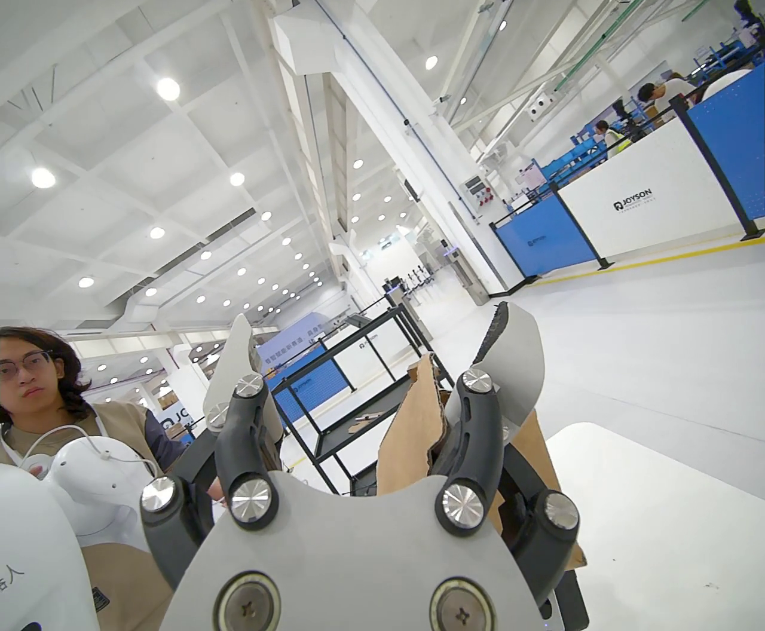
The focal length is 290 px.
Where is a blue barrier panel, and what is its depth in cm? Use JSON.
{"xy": [544, 239], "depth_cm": 354.7}
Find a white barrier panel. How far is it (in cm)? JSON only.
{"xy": [657, 197], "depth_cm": 217.7}
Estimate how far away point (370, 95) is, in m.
3.084
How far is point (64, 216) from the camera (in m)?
2.909
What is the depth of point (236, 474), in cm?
6.4
